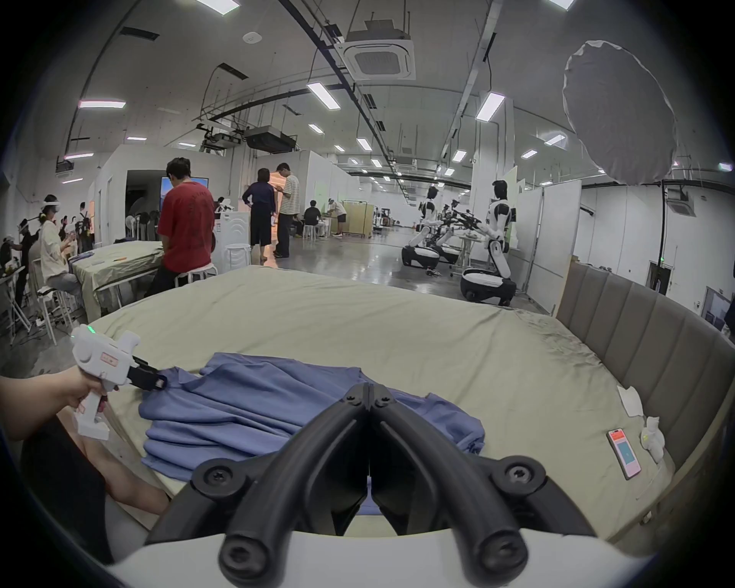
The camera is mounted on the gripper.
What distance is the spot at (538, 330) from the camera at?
78.4 cm.
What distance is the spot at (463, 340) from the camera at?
68.2 cm.
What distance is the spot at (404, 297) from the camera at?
103.8 cm.
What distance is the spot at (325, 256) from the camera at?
441.1 cm.
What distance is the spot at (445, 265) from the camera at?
464.5 cm.
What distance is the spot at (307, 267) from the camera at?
343.0 cm.
